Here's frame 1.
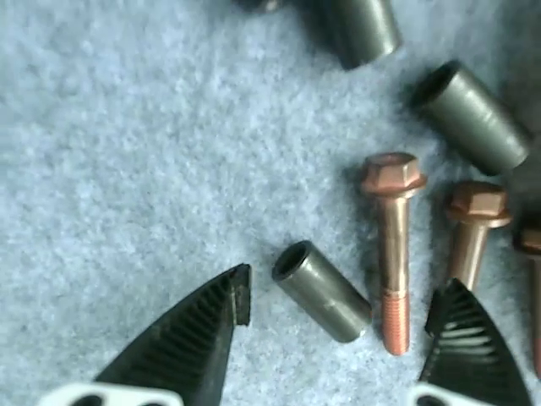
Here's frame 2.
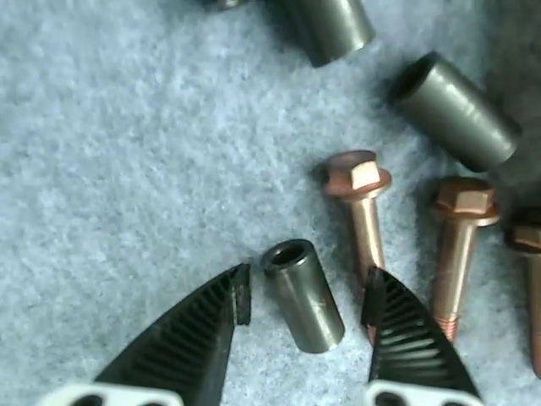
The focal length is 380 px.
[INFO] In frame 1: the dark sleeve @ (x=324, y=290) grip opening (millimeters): 16
